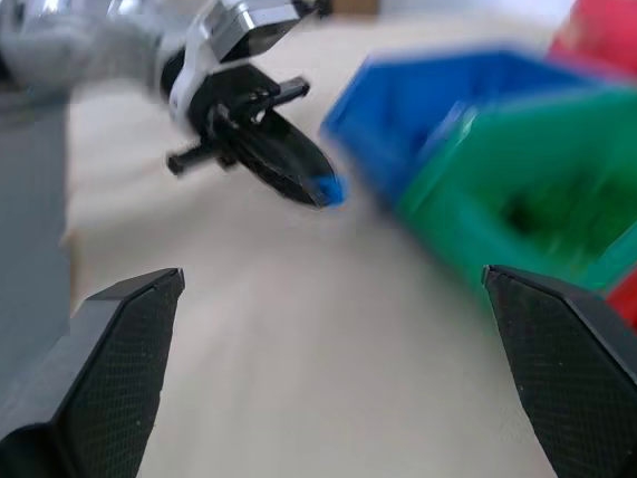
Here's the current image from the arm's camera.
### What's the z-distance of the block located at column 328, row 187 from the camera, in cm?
The depth is 27.9 cm.

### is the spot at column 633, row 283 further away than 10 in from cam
no

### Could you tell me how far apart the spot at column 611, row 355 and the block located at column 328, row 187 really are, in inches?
Around 8.8 in.

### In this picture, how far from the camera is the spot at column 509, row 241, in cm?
The depth is 21.7 cm.

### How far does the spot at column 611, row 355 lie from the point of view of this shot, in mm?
Approximately 62 mm.

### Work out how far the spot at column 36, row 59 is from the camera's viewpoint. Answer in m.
About 0.284 m from the camera.

